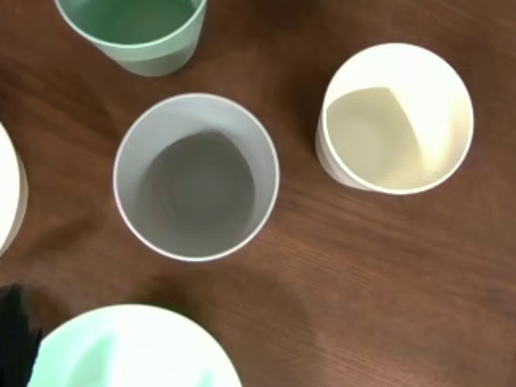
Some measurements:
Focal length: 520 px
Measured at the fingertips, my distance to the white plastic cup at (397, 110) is twenty-five centimetres.
